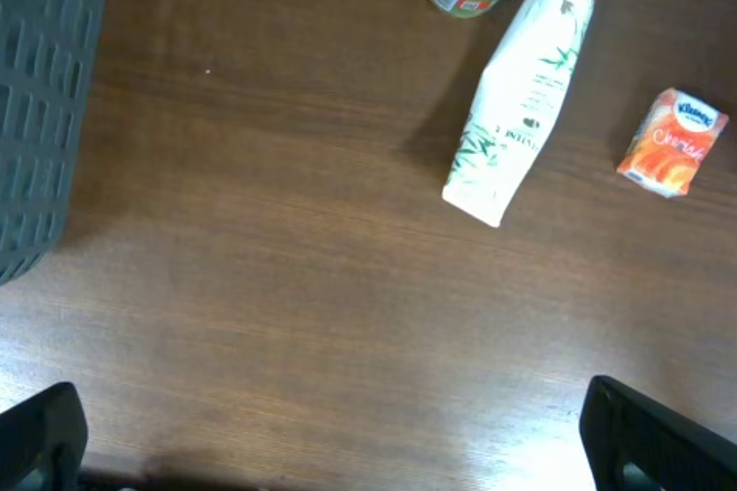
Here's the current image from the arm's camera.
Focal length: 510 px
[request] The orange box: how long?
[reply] 7.9 centimetres
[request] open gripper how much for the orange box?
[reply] 5.3 centimetres
